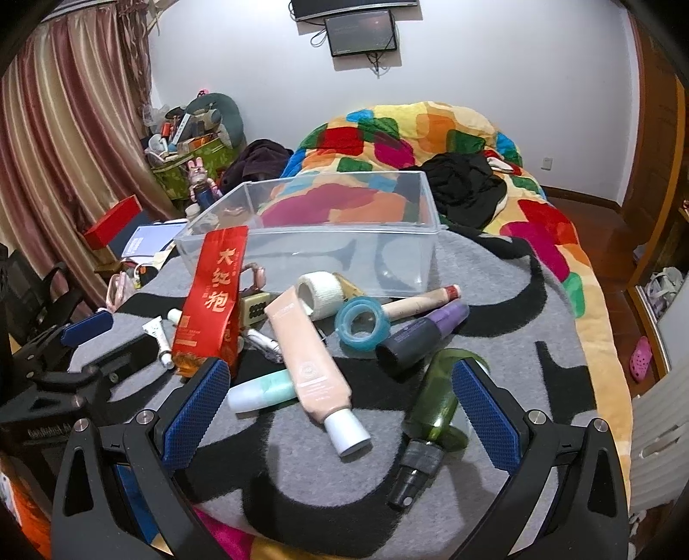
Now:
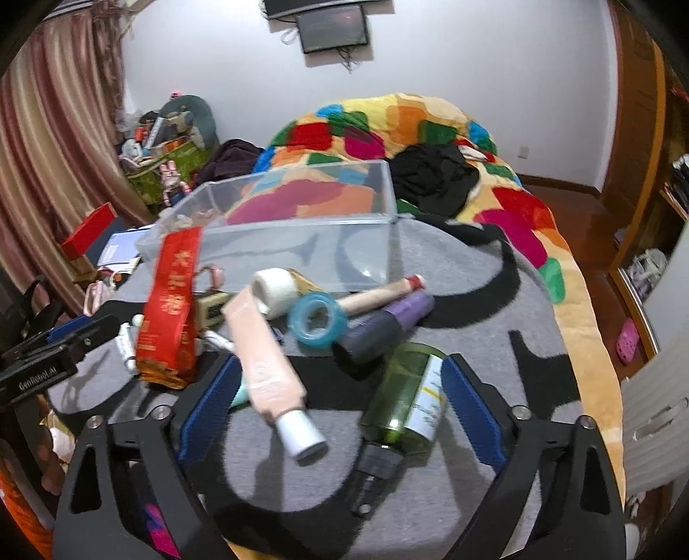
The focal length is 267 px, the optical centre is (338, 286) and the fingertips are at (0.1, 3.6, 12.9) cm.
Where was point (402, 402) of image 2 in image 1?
[445, 402]
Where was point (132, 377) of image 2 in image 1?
[165, 371]
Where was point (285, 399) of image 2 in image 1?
[333, 398]
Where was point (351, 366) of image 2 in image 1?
[394, 369]
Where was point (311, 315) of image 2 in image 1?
[355, 319]
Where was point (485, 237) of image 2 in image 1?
[516, 251]
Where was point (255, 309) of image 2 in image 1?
[300, 310]
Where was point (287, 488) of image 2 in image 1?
[330, 483]
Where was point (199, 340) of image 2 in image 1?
[241, 338]
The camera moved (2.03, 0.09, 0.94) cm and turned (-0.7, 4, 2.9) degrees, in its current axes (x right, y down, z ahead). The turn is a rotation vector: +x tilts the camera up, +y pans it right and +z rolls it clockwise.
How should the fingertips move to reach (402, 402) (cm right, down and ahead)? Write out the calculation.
Same point in image 1: (445, 402)
Lens distortion: too large to triangulate
Estimated depth ≈ 11.5 cm
Right of the camera ≈ 3.0 cm
Down from the camera ≈ 5.5 cm
Offset = (right, down, depth) - fingertips = (3.0, 5.5, 11.5) - (0.1, 3.6, 12.9) = (2.9, 1.9, -1.4) cm
Between the fingers? maybe
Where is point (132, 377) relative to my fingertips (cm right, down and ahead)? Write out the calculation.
Same point in image 1: (165, 371)
Lens distortion: too large to triangulate
Estimated depth ≈ 17.8 cm
Right of the camera ≈ -18.7 cm
Down from the camera ≈ 8.3 cm
Offset = (right, down, depth) - fingertips = (-18.7, 8.3, 17.8) - (0.1, 3.6, 12.9) = (-18.8, 4.7, 4.9) cm
Between the fingers? no
